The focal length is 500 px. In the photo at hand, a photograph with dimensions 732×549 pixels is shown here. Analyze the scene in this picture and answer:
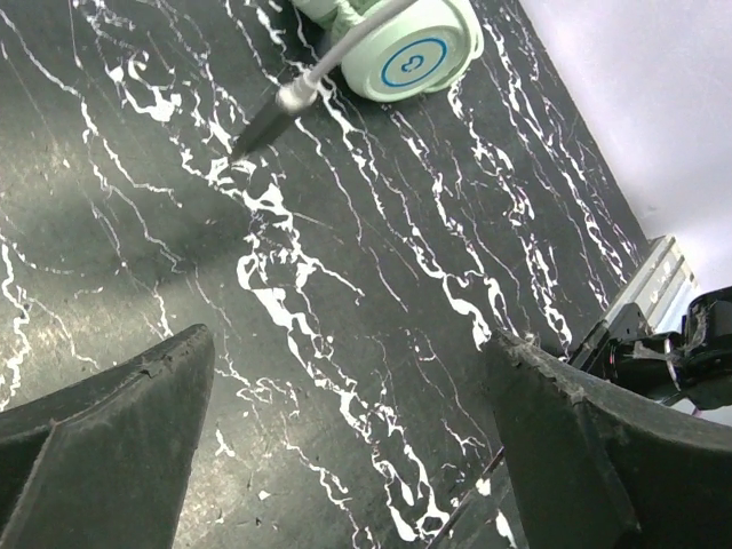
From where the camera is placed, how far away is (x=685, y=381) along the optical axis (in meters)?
0.43

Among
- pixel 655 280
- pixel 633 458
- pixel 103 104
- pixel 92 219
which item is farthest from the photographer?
pixel 655 280

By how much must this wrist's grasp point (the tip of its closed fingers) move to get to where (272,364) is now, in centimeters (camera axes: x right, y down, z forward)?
(-4.9, 3.3, 13.6)

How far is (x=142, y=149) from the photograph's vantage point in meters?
0.28

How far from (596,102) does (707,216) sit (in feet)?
0.69

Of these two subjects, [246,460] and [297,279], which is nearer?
[246,460]

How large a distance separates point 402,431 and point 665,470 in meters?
0.27

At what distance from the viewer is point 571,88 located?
2.125ft

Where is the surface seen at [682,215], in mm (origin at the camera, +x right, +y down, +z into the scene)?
(426, -79, 670)

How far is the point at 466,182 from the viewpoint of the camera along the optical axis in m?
0.45

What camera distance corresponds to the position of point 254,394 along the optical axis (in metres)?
0.27

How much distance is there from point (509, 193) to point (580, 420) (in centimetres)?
42.5

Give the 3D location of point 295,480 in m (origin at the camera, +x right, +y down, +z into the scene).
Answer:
(-0.039, 0.115, 0.273)

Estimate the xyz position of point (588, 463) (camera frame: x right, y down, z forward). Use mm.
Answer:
(38, 33, 85)

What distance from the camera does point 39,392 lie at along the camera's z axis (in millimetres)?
214

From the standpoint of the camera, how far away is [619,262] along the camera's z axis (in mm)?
586

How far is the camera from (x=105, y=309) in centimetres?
24.0

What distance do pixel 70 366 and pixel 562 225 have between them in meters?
0.47

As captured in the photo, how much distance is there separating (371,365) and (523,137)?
338 mm

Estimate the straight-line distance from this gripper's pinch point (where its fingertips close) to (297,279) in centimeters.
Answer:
16.8

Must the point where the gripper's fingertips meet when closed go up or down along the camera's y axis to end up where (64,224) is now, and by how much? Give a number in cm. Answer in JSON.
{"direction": "up", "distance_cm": 4.4}

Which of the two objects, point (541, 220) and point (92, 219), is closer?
point (92, 219)

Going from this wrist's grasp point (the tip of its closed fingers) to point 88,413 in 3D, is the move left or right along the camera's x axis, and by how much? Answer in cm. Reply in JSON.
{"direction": "left", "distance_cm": 4.1}

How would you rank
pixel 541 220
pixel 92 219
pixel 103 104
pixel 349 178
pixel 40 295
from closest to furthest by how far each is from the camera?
pixel 40 295, pixel 92 219, pixel 103 104, pixel 349 178, pixel 541 220

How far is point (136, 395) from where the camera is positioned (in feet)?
0.32

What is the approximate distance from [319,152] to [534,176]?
0.27 m

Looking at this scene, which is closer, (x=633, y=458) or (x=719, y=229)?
(x=633, y=458)
